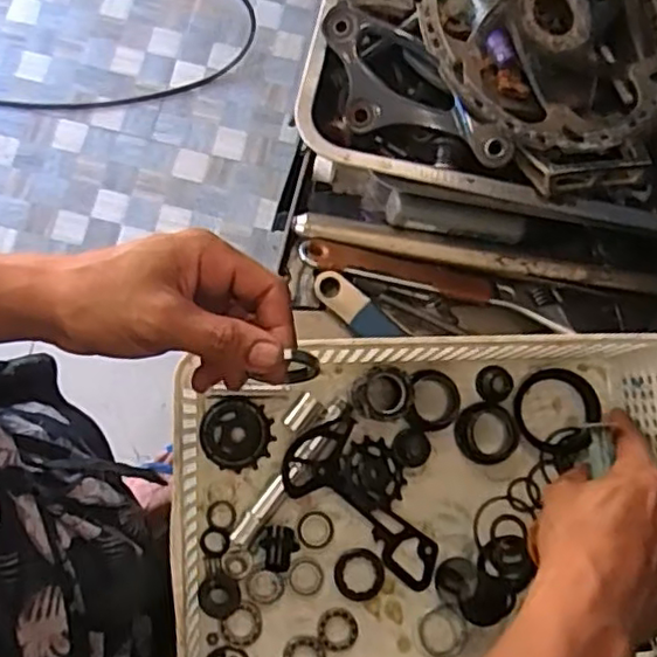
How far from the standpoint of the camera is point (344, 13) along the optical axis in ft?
1.618

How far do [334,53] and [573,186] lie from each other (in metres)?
0.193

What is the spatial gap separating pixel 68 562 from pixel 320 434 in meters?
0.184

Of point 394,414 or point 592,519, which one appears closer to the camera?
point 592,519

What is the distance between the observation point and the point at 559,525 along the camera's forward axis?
16.90 inches

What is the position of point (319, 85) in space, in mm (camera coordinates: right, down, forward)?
(-8, -181, 518)

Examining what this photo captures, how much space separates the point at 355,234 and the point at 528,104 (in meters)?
0.158

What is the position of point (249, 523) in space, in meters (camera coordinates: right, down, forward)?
(-0.056, 0.131, 0.492)

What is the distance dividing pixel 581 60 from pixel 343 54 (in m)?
0.165

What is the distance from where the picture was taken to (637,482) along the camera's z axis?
0.437 m

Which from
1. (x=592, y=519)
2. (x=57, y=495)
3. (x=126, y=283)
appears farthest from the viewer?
(x=57, y=495)

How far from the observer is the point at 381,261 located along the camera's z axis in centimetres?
55.7

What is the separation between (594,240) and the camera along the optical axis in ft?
1.953

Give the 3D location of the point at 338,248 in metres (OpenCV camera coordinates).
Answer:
(0.006, -0.065, 0.562)

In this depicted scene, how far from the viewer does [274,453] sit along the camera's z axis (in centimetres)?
51.8

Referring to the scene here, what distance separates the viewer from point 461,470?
0.533 m

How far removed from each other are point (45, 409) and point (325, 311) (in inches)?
9.99

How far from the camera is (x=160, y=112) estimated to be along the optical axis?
59.03 inches

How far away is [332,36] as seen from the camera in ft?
1.655

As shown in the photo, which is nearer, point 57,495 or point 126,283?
point 126,283

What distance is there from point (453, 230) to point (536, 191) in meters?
0.078

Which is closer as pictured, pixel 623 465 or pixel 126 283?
pixel 126 283

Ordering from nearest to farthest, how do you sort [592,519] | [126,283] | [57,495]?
[126,283], [592,519], [57,495]
